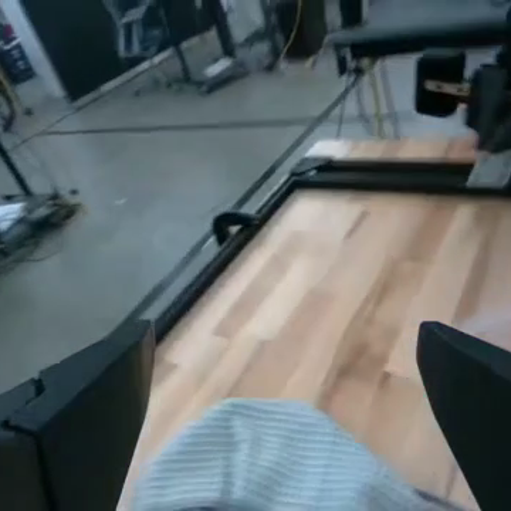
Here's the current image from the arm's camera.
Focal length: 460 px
The gap from the gripper tips to the grey cloth at pixel (264, 456) is around 37.8 centimetres.
